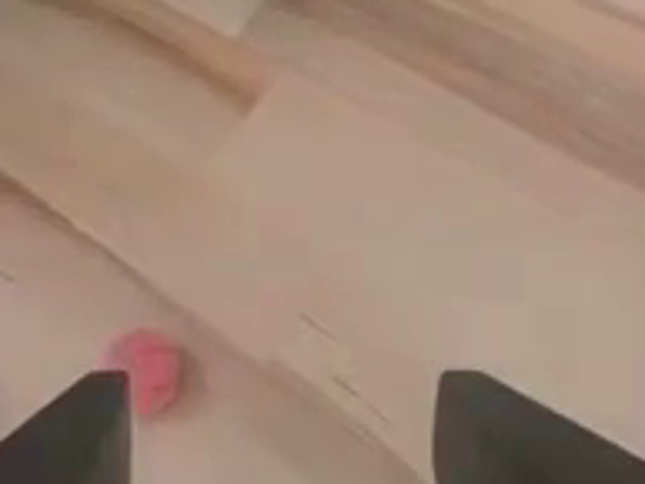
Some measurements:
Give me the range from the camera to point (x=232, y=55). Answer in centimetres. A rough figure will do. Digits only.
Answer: 41
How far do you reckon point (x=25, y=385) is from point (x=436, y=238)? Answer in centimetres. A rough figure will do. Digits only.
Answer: 16
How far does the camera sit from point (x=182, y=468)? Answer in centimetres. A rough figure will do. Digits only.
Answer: 36
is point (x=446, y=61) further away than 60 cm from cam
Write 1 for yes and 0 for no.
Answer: 0
